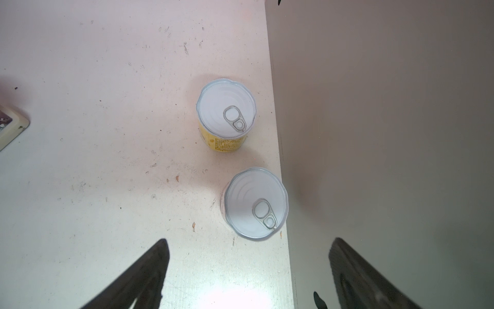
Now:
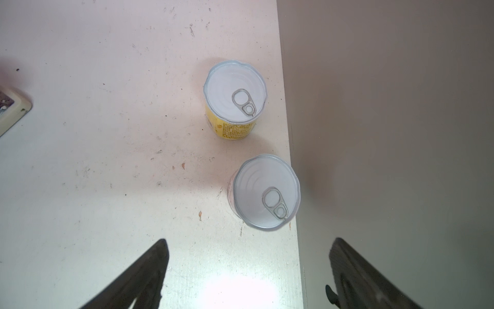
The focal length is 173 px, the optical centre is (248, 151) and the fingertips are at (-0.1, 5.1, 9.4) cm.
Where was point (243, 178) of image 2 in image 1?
[235, 189]
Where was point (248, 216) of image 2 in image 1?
[240, 226]
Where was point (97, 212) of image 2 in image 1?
[92, 225]
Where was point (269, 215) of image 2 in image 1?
[259, 225]
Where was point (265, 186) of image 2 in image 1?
[255, 198]
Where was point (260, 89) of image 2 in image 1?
[250, 105]
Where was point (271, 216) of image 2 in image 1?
[261, 226]
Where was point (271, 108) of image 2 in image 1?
[262, 121]
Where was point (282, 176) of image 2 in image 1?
[271, 188]
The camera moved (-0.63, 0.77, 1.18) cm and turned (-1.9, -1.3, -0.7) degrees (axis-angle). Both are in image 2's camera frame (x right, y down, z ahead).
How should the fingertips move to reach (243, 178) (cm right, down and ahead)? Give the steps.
Same point in image 1: (235, 189)
Lens distortion: small
Corrected for the turn = (235, 189) rotated by (1.9, 1.3, 0.7) degrees = (239, 183)
Parallax in y = 183 - 178 = 5 px, too small to triangulate
Depth by eye: about 18.0 cm
Right of the camera: about -0.5 cm
Down from the camera: about 2.6 cm
From the fingertips = (right, down, depth) - fingertips = (-0.5, 2.6, 18.0) - (-0.1, 5.1, 9.4) = (-0.4, -2.5, 8.6) cm
Would the fingertips close on that exact spot? no
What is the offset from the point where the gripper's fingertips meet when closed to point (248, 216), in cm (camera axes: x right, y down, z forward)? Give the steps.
Same point in image 1: (240, 226)
Lens distortion: small
Corrected for the turn = (240, 226) rotated by (1.9, 1.3, 0.7) degrees = (243, 219)
Parallax in x = 243 - 248 = -5 px, too small to triangulate
Depth by eye: about 17.3 cm
Right of the camera: about 0.0 cm
Down from the camera: about 6.0 cm
From the fingertips = (right, down, depth) - fingertips = (0.0, 6.0, 17.3) - (-0.1, 5.1, 9.4) = (0.1, 0.9, 7.9) cm
Would the fingertips close on that exact spot? no
